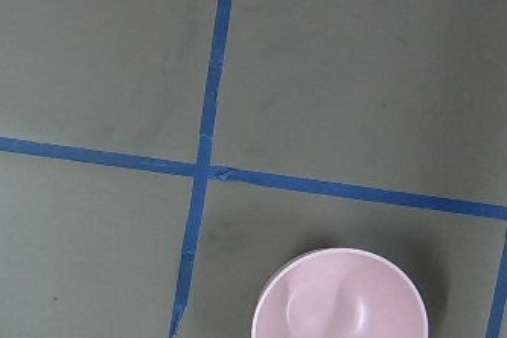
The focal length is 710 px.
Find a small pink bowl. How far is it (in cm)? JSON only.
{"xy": [340, 317], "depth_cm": 52.9}
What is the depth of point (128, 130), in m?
0.51
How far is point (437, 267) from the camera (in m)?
0.53
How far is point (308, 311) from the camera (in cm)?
52.9
